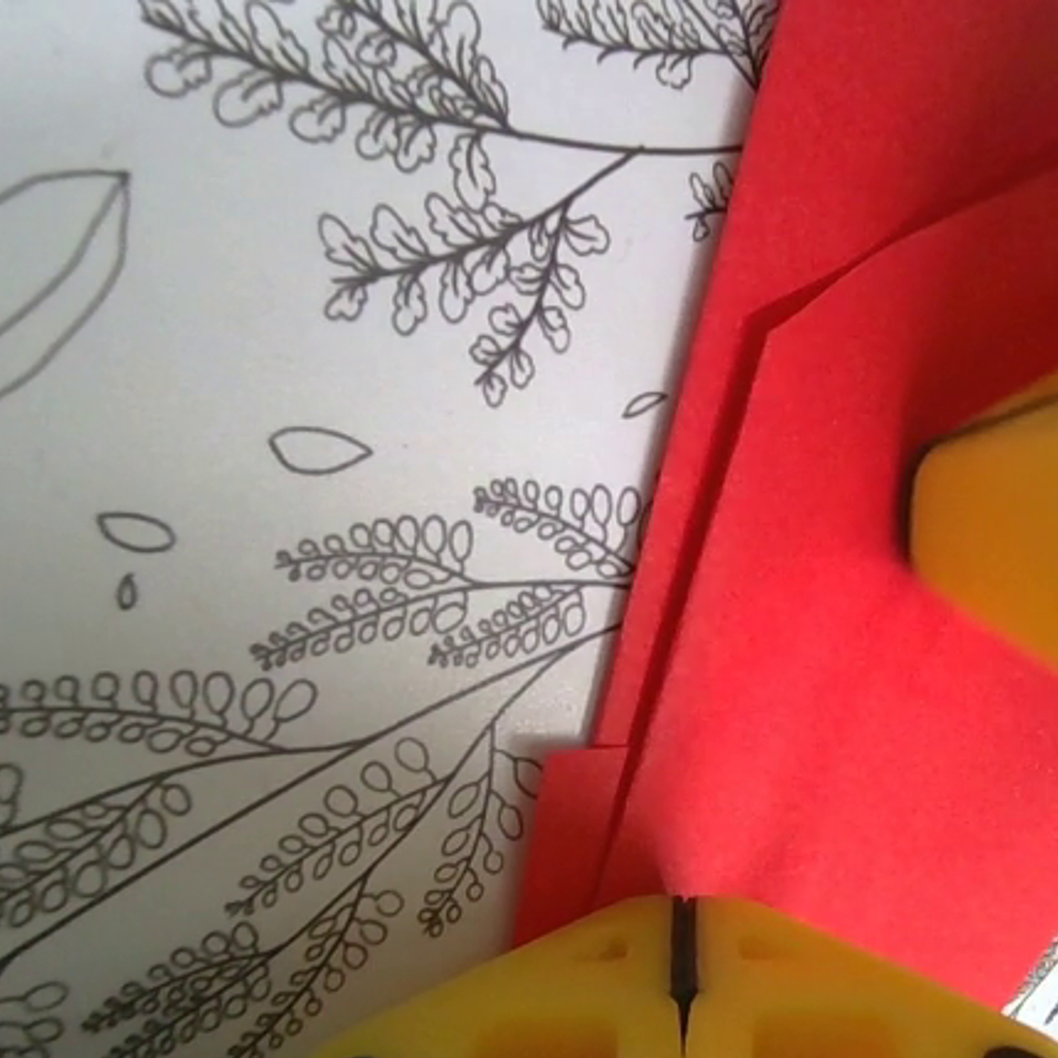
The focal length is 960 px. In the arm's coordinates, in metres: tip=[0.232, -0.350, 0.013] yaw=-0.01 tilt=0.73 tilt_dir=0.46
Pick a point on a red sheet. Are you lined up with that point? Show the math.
Red sheet: at (963, 208)
Going straight down, the gripper lands at: (664, 935)
Error right in the picture ≈ 0.039 m
Error up in the picture ≈ 0.073 m
Picture right, in the arm's axes = (cos(yaw), sin(yaw)) = (cos(-0.01), sin(-0.01)) = (1.000, -0.010)
Picture up, in the arm's axes = (-sin(yaw), cos(yaw)) = (0.010, 1.000)
Move = error right * picture right + error up * picture up = 0.039 * (1.000, -0.010) + 0.073 * (0.010, 1.000) = (0.040, 0.073) m
New position = tip + move = (0.232, -0.350) + (0.040, 0.073) = (0.272, -0.277) m
Length of the move = sqrt(0.040^2 + 0.073^2) = 0.083 m
Lined up (within 0.02 m)? 0.083 >= 0.02, so no
